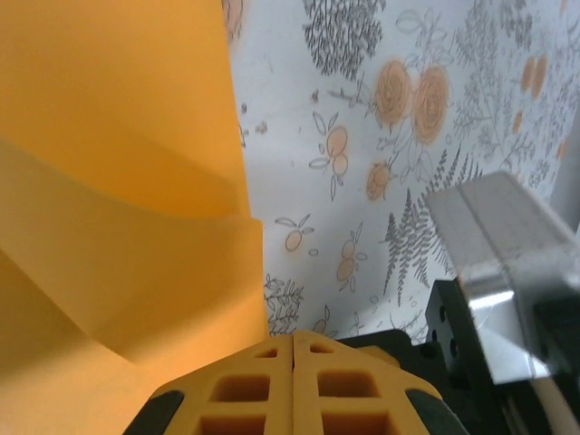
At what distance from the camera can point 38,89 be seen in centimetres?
6.9

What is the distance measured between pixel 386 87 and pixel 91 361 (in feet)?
0.480

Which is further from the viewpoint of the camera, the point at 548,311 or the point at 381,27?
the point at 381,27

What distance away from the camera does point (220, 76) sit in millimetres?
97

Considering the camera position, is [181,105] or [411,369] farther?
[411,369]

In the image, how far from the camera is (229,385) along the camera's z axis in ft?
0.235

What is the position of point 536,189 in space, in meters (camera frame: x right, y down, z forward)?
(0.307, -0.034, 0.434)

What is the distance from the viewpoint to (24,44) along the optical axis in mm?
66

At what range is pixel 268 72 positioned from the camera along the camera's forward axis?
10.9 centimetres

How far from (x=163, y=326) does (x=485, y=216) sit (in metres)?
0.089

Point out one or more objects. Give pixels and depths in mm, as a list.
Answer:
- orange paper [119,181]: 84 mm

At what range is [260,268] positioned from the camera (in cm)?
12.5

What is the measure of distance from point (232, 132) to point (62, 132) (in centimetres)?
4.4

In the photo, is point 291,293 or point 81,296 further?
point 291,293

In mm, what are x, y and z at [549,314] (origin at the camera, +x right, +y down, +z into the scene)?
(52, 19, 69)

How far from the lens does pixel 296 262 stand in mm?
141

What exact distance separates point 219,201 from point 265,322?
0.054m

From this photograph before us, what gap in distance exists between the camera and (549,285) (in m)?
0.071
